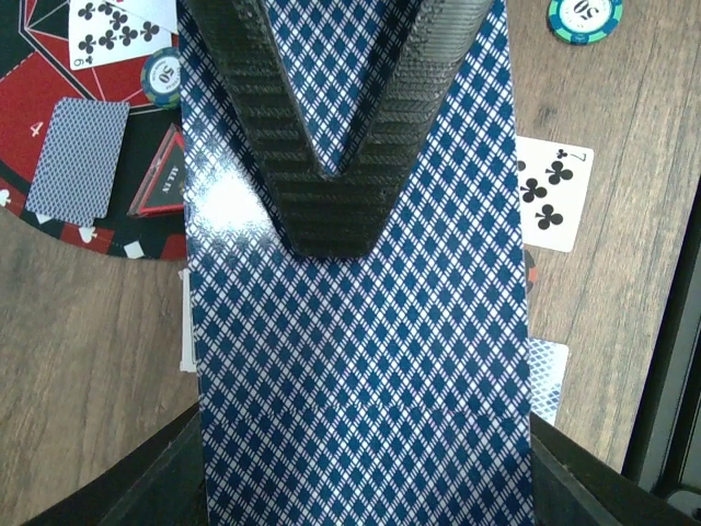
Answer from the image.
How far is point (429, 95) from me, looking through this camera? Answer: Maybe 6.2 centimeters.
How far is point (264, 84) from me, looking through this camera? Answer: Maybe 6.2 centimeters.
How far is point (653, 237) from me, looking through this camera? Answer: Maybe 23.6 centimeters.
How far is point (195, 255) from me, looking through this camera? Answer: Maybe 7.2 centimeters.
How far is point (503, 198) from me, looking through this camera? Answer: Maybe 7.2 centimeters.
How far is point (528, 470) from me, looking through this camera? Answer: Maybe 6.9 centimeters.
